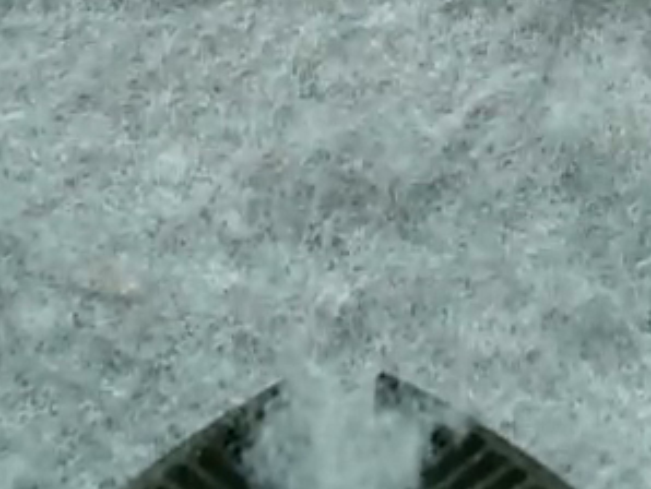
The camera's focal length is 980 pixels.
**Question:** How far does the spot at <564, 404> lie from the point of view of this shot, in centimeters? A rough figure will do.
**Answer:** 16

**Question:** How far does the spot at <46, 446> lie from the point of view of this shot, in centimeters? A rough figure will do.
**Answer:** 16

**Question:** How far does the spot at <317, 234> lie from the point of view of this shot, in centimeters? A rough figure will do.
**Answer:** 17

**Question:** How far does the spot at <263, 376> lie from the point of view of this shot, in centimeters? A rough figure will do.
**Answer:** 16

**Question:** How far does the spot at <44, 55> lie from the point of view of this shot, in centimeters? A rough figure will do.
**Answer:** 19

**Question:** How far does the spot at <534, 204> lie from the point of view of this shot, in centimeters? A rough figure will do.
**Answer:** 17

